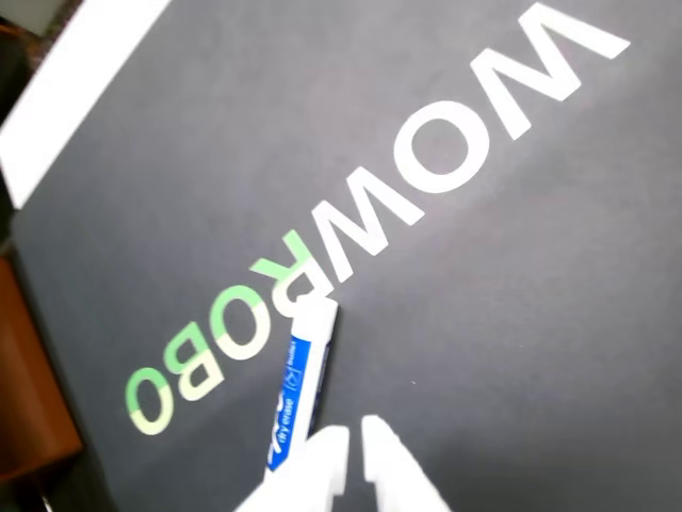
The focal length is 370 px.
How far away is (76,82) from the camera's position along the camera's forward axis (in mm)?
270

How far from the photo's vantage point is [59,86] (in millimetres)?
279

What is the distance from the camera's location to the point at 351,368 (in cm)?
17.5

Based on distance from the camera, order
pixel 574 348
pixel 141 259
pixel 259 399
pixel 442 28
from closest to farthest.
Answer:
pixel 574 348, pixel 442 28, pixel 259 399, pixel 141 259

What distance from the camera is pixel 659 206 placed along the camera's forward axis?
0.13 m

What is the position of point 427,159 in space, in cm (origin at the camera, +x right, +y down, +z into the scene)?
(3.9, -4.5, 16.5)

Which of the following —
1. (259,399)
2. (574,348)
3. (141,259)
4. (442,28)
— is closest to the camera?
(574,348)

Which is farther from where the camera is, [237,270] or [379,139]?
[237,270]

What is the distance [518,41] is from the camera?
15.2 cm

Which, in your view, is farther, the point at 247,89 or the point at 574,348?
the point at 247,89

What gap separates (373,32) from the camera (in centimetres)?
17.8

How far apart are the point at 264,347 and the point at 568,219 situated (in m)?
0.15

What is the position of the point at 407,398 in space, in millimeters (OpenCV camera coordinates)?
(30, 61, 164)

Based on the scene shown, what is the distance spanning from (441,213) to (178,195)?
156 mm

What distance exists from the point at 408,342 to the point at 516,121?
10.3cm

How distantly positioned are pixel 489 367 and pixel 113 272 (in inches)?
9.11

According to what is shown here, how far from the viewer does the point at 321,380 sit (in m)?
0.17

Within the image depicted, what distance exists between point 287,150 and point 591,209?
0.457 ft

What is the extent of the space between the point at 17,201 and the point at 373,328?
1.014 feet

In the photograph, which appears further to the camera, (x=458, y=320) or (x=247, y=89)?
(x=247, y=89)

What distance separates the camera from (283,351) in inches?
7.47

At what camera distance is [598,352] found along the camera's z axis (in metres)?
0.14

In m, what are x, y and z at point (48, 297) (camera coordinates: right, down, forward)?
(-0.213, 0.026, 0.270)
